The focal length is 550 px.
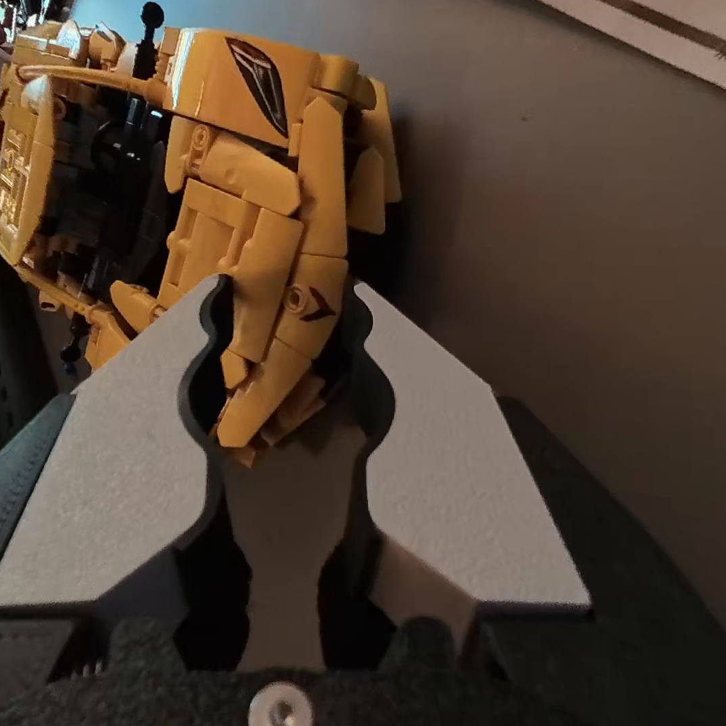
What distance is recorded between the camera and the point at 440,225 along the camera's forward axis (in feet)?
0.50

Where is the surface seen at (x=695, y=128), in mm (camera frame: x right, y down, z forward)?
(64, -46, 116)

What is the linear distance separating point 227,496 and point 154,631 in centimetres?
15.5

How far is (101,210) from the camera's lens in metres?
0.19

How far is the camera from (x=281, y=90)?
0.454 feet

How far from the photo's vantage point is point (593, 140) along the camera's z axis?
12.7cm

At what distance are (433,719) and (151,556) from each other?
36mm

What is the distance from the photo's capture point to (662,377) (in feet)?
0.39

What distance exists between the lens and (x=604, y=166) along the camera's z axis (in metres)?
0.13

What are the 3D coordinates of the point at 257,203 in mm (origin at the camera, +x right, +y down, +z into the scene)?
(-29, -42, 138)

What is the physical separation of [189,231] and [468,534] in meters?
0.12

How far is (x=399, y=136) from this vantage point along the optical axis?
16.0 centimetres

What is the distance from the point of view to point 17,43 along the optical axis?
0.807 ft

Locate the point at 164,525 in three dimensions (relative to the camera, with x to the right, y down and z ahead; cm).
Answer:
(-2.7, 2.1, 6.9)

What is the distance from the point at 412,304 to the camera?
0.16 meters

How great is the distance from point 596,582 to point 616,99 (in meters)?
0.10
